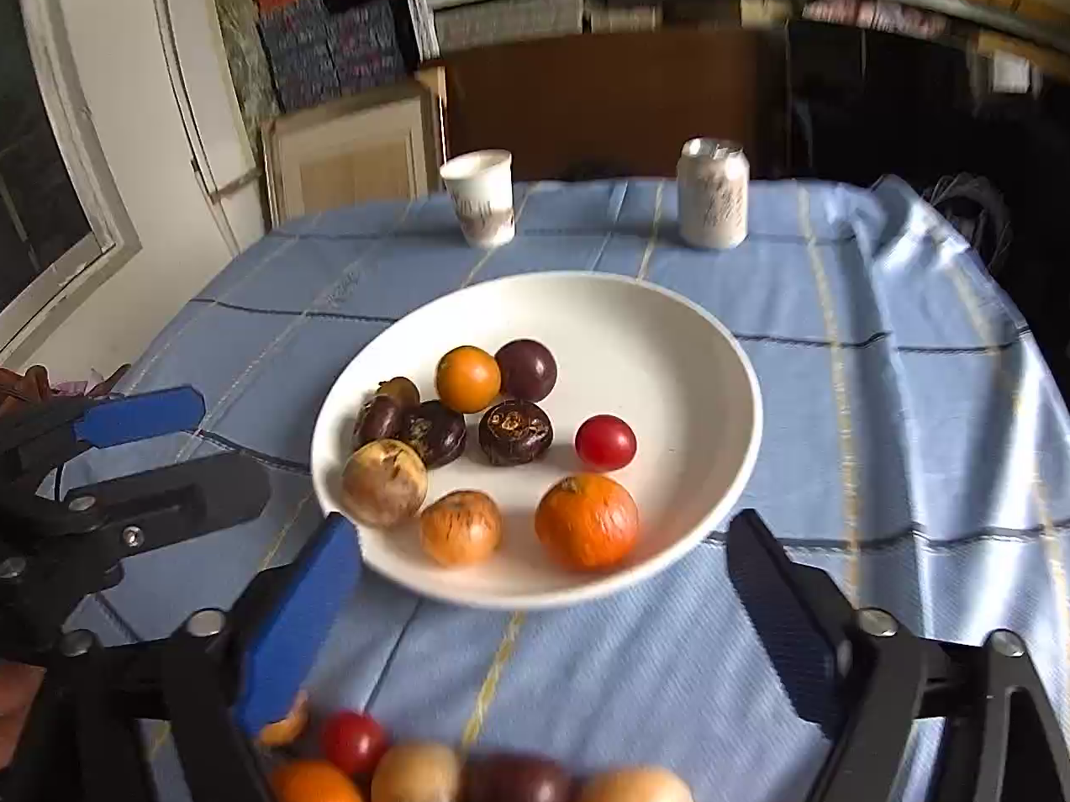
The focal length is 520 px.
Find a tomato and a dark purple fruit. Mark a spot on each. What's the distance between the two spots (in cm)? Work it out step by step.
Tomato: at (604, 443), depth ≈ 26.2 cm
Dark purple fruit: at (524, 363), depth ≈ 30.1 cm
Difference across the image ≈ 5.9 cm
Depth difference = 30.1 − 26.2 = 3.9 cm
Straight-line distance = √(difference across the image² + depth difference²) = √(5.9² + 3.9²) = 7.1 cm
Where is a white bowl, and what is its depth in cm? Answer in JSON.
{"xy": [636, 352], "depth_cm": 34.4}
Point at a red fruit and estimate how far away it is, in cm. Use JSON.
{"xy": [352, 739], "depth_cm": 16.4}
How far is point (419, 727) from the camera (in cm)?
18.7
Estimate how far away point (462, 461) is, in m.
0.30
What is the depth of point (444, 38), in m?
1.16
